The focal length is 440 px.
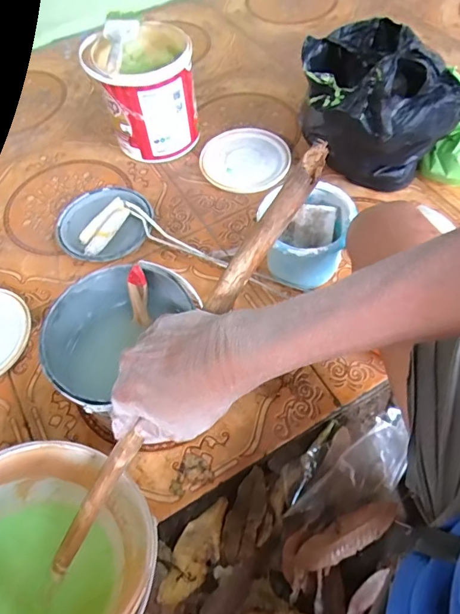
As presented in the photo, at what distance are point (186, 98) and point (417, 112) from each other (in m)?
0.421

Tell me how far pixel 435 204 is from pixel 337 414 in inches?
17.52

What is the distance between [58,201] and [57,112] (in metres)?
0.317

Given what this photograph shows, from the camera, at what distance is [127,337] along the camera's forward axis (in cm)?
63.9

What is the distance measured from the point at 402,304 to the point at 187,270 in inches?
21.51

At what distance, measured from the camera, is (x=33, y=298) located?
75.7 centimetres

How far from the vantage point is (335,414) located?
64.4cm

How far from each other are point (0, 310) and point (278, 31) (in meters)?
1.005

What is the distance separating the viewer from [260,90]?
3.394ft

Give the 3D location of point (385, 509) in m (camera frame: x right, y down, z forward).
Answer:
(0.202, 0.263, 0.572)

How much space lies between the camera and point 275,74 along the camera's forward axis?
107.5 cm

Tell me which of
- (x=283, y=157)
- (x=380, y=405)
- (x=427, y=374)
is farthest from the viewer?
(x=283, y=157)

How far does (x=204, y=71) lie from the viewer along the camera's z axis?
106.8cm

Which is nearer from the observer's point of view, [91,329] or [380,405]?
[91,329]

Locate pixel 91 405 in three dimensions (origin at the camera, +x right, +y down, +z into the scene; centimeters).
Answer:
(-14.6, 10.3, 46.4)

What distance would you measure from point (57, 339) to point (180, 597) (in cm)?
34.9

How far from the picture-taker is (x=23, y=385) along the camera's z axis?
0.672m

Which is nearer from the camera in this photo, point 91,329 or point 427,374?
point 427,374

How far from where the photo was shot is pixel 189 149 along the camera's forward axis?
92.4cm

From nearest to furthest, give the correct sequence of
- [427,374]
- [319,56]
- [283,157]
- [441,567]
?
1. [441,567]
2. [427,374]
3. [319,56]
4. [283,157]

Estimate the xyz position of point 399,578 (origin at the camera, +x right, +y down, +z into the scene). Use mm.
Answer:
(133, 213, 345)

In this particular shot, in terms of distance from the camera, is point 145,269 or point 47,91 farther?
point 47,91

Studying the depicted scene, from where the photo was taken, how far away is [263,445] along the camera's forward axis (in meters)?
0.616
